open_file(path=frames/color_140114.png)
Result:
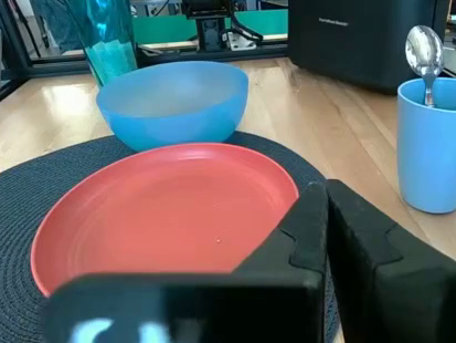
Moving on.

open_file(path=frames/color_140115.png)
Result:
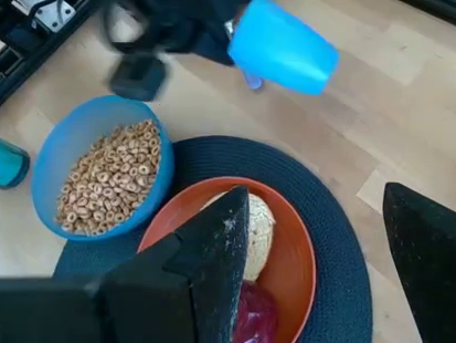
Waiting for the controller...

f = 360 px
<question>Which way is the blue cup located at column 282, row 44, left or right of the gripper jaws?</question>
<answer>left</answer>
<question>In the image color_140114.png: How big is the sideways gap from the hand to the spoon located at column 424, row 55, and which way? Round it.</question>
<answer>right: 12 cm</answer>
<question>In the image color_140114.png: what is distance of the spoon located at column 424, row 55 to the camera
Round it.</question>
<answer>32 cm</answer>
